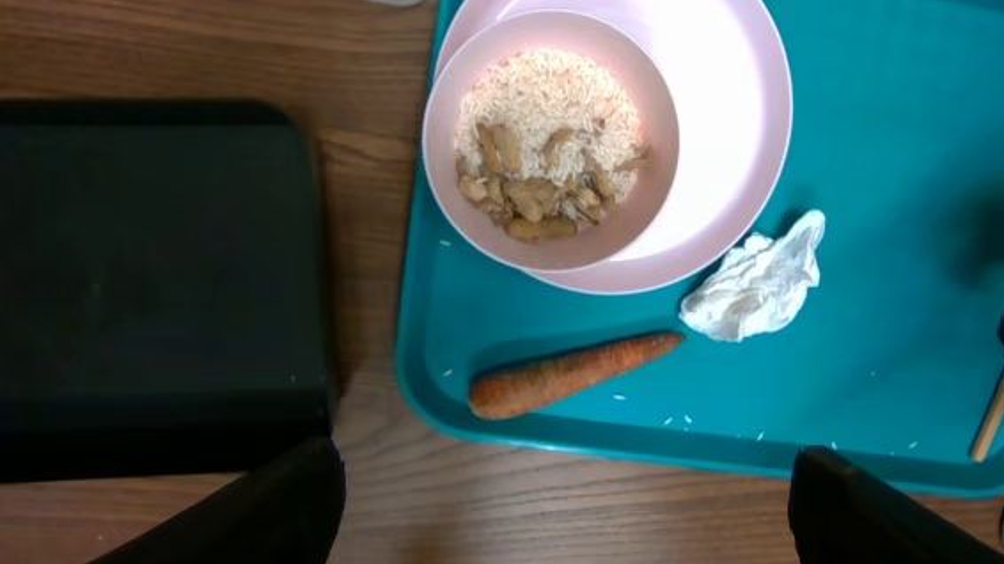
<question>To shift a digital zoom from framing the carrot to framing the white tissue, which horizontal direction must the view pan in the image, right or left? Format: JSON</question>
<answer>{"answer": "right"}</answer>
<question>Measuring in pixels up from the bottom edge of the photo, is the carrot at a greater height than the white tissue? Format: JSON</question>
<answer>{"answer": "no"}</answer>
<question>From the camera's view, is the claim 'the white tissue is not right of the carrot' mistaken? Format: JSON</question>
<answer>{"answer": "yes"}</answer>
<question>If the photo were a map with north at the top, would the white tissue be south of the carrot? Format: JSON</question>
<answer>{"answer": "no"}</answer>
